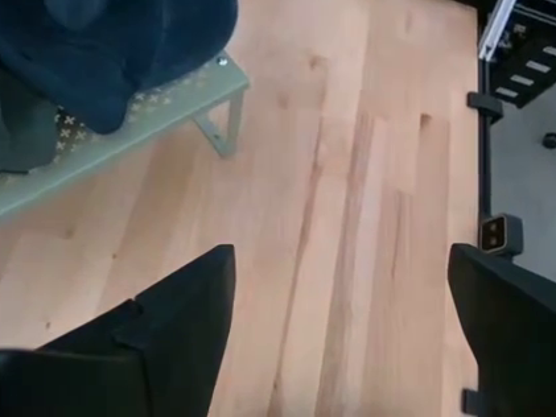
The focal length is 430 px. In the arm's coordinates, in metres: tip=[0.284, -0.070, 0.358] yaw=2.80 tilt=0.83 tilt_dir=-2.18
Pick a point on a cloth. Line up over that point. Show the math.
Cloth: at (155, 34)
Going straight down, the gripper lands at: (210, 352)
Gap right in the picture ≈ -0.077 m
Gap up in the picture ≈ 0.206 m
Picture right, in the arm's axes = (cos(yaw), sin(yaw)) = (cos(2.80), sin(2.80)) = (-0.942, 0.335)
Picture up, in the arm's axes = (-sin(yaw), cos(yaw)) = (-0.335, -0.942)
Move = gap right · picture right + gap up · picture up = -0.077 · (-0.942, 0.335) + 0.206 · (-0.335, -0.942) = (0.004, -0.220) m
Goal = tip + move = (0.284, -0.070) + (0.004, -0.220) = (0.288, -0.290) m
Distance to move = √(0.004² + (-0.220)²) = 0.220 m
Lined up before moving (within 0.02 m)? 0.220 ≥ 0.02, so no
